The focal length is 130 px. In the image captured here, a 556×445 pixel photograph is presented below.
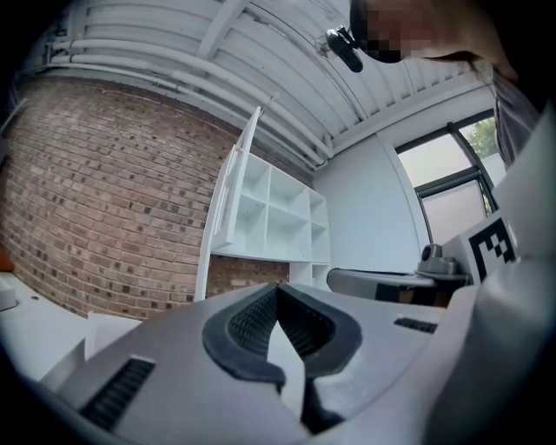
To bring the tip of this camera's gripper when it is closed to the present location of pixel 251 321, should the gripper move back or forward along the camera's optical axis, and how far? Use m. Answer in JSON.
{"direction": "back", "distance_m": 0.038}

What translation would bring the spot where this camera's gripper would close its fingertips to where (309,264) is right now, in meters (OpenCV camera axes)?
(0.231, 0.269, 0.825)

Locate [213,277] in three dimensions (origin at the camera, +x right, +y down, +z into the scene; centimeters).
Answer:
(-41.8, 36.6, 76.5)

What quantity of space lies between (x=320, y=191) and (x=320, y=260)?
110.9 centimetres

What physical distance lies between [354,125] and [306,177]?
3.385 ft

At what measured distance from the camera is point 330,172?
176.9 cm

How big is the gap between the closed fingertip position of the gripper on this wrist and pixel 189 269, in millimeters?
827

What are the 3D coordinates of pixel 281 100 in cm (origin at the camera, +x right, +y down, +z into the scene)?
(5.1, -142.4, 121.7)

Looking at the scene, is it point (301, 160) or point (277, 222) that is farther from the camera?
point (301, 160)

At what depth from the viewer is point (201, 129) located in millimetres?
932

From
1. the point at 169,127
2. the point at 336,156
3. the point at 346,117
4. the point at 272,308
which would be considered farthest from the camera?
the point at 336,156

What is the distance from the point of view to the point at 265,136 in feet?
4.46

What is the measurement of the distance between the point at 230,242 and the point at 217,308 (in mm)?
244

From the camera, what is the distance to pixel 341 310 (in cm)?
6.1

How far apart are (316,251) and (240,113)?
5.094ft

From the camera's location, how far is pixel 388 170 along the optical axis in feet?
3.70

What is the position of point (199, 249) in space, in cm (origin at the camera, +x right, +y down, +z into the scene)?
(-49.9, 17.6, 75.7)

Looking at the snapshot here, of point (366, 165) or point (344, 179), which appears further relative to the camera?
point (344, 179)

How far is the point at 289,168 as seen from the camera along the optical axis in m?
1.64

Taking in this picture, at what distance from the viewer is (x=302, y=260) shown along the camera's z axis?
2.966ft

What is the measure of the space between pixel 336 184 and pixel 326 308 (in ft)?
6.02

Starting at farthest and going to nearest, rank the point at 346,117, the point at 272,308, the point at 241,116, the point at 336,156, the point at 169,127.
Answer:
the point at 336,156 → the point at 346,117 → the point at 241,116 → the point at 169,127 → the point at 272,308

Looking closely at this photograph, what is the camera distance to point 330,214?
1.61 meters

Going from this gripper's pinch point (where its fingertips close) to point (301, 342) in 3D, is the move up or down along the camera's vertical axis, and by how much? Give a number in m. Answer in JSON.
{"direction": "down", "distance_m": 0.032}

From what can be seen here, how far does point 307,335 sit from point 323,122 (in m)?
2.05

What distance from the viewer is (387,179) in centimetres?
112.3
